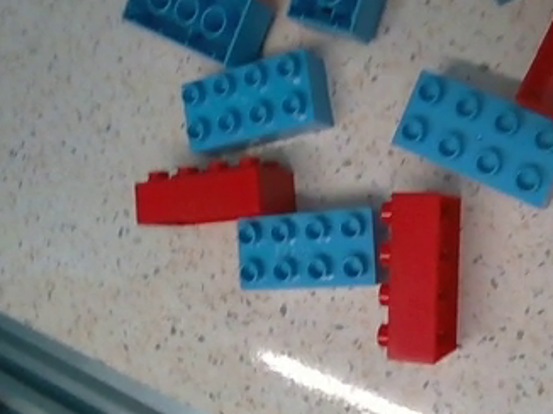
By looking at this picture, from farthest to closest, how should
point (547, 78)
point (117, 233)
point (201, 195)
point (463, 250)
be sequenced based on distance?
1. point (117, 233)
2. point (201, 195)
3. point (463, 250)
4. point (547, 78)

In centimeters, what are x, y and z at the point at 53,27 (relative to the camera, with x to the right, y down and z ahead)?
(-11.6, -9.4, 37.7)

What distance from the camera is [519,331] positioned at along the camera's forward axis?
0.250 meters

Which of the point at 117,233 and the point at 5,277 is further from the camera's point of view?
the point at 5,277

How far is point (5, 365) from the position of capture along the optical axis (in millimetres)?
395

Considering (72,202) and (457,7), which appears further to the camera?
(72,202)

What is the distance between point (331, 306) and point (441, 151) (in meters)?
0.088

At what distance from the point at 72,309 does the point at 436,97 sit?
0.744 feet

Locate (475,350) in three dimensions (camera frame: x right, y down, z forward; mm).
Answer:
(80, 58, 258)

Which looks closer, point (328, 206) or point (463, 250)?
point (463, 250)

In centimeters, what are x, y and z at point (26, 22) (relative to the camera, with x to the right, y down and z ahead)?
(-13.4, -9.9, 38.8)

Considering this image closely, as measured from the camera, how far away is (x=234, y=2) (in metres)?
0.298

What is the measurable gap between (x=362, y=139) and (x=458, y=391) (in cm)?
11.3

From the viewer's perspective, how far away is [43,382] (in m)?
0.380

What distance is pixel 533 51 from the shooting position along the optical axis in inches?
9.89

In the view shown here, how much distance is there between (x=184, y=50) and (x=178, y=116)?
0.032 meters

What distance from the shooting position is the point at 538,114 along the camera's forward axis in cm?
23.1

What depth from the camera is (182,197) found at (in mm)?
294

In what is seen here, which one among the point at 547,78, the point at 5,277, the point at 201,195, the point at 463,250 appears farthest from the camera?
the point at 5,277

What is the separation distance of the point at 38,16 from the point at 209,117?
14.1cm

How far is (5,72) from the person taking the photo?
1.294 feet

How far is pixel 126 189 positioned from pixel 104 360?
0.089 metres

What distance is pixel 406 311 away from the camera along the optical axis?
242 mm
